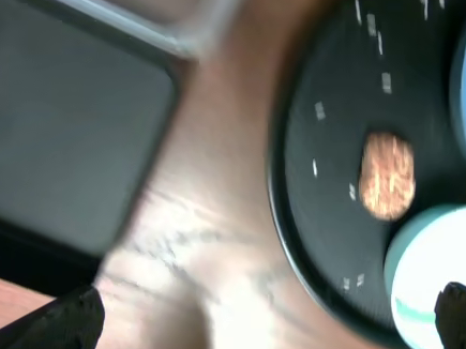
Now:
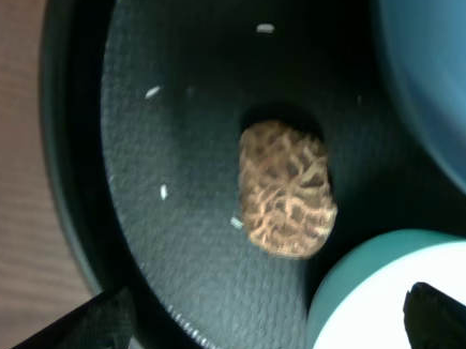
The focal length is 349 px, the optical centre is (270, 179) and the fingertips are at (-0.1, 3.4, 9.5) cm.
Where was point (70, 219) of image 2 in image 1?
[271, 185]
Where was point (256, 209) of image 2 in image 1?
[374, 186]
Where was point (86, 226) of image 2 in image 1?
[276, 191]
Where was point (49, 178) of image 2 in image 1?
[265, 158]
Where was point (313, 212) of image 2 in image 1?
[403, 192]
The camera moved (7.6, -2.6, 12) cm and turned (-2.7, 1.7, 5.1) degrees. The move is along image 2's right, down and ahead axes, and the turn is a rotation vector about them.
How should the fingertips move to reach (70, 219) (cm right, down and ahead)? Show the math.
Match in image 1: (271, 185)
Lens distortion: small
Without the rotation = (271, 185) rotated by (2.7, -1.7, -5.1) degrees = (260, 169)
Disparity in x = 260 - 70 = 190 px
Pixels from centre = 260 - 270 = -10 px
Depth = (focal length · move right - pixels from centre · move ahead) / disparity = (349 · 7.6 - (-10) · 12) / 190 = (2652.4 - (-120)) / 190 = 2772.4 / 190 = 14.6 cm
Right of the camera = (x - centre x) · depth / focal length = (70 - 270) · 14.6 / 349 = -8.4 cm
Down from the camera = (y - centre y) · depth / focal length = (219 - 179) · 14.6 / 349 = 1.7 cm
From the fingertips = (right, down, depth) - fingertips = (-8.4, 1.7, 14.6) - (-0.1, 3.4, 9.5) = (-8.3, -1.7, 5.1) cm
Would closing now pinch that exact spot? no
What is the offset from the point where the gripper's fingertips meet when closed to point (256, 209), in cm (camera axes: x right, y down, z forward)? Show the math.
Match in image 1: (374, 186)
Lens distortion: small
Without the rotation = (374, 186) rotated by (2.7, -1.7, -5.1) degrees = (362, 161)
Disparity in x = 362 - 256 = 106 px
Pixels from centre = 362 - 270 = 92 px
Depth = (focal length · move right - pixels from centre · move ahead) / disparity = (349 · 7.6 - 92 · 12) / 106 = (2652.4 - 1104) / 106 = 1548.4 / 106 = 14.6 cm
Right of the camera = (x - centre x) · depth / focal length = (256 - 270) · 14.6 / 349 = -0.6 cm
Down from the camera = (y - centre y) · depth / focal length = (209 - 179) · 14.6 / 349 = 1.3 cm
From the fingertips = (right, down, depth) - fingertips = (-0.6, 1.3, 14.6) - (-0.1, 3.4, 9.5) = (-0.5, -2.1, 5.1) cm
Would closing now pinch that exact spot? no
